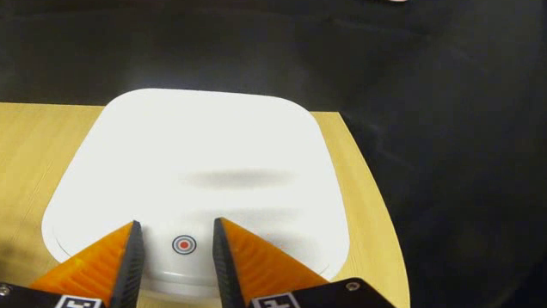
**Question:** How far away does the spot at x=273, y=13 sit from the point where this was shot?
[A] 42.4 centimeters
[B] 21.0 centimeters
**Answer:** [A] 42.4 centimeters

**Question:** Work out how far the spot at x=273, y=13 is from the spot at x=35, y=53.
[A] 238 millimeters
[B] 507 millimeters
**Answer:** [B] 507 millimeters

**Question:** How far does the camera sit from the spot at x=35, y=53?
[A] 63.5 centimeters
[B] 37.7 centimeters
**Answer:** [B] 37.7 centimeters

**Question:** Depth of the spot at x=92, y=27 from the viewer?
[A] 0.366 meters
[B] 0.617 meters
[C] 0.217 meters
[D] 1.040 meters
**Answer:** [A] 0.366 meters

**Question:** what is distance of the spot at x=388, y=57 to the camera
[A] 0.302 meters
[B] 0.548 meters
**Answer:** [B] 0.548 meters

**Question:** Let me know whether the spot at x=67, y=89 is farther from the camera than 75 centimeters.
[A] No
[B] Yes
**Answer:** [A] No

